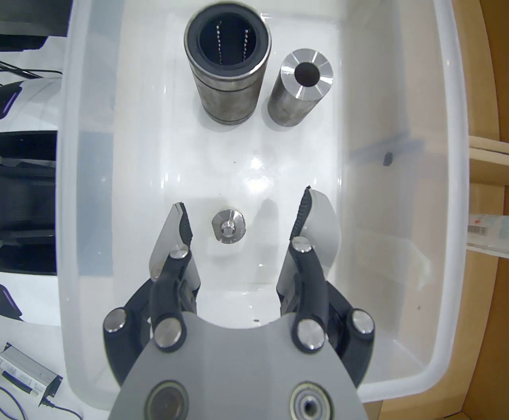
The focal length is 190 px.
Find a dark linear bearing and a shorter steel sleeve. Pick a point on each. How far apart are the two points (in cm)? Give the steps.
Dark linear bearing: pixel (227, 75), depth ~ 10.7 cm
Shorter steel sleeve: pixel (301, 89), depth ~ 13.0 cm
Offset in the image plane ~ 4.9 cm
Depth offset = 13.0 - 10.7 = 2.3 cm
Total distance = sqrt(offset in the image plane**2 + depth offset**2) = sqrt(4.9**2 + 2.3**2) = 5.4 cm
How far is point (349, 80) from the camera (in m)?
0.17
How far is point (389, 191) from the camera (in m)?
0.13
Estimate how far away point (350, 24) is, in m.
0.16
